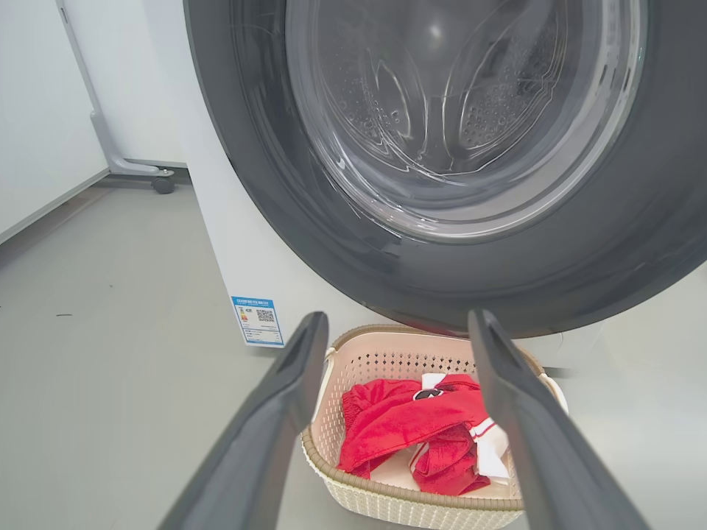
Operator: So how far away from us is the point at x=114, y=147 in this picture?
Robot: 37.0 inches
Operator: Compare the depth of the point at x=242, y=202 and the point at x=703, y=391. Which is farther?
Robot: The point at x=703, y=391
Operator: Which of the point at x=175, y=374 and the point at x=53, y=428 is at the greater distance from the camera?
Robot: The point at x=175, y=374
